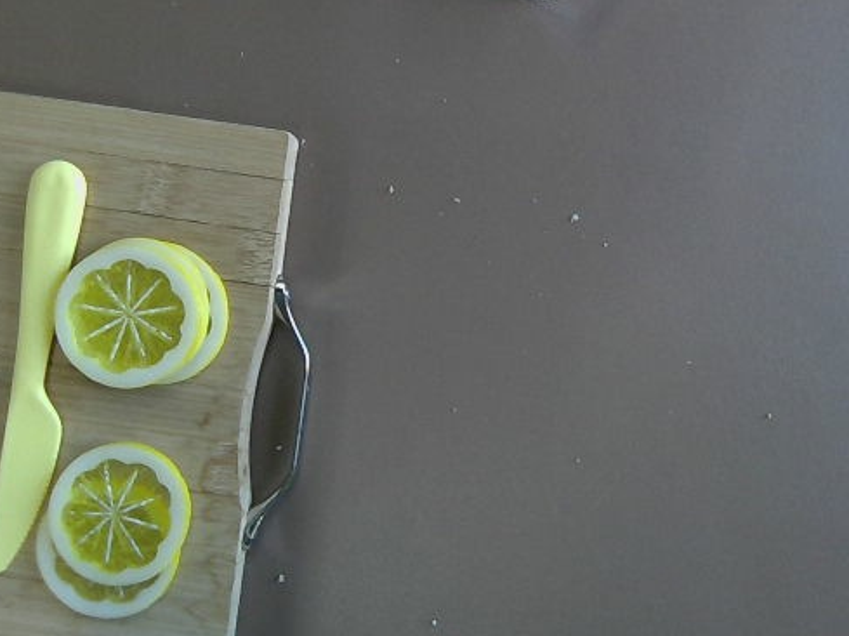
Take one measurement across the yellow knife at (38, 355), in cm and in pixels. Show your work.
True size ≈ 16.8 cm
Opposite edges: (12, 561), (64, 161)
Size in the image = √((64 - 12)² + (561 - 161)²) = 403 px
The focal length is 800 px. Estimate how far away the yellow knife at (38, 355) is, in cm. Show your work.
Depth = focal length · true size / size in the image = 800 · 16.8 / 403 = 33.3 cm
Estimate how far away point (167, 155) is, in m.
0.333
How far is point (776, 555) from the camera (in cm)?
35.5
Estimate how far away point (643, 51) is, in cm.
34.9
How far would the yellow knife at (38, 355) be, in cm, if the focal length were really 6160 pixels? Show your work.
Depth = focal length · true size / size in the image = 6160 · 16.8 / 403 = 256.8 cm
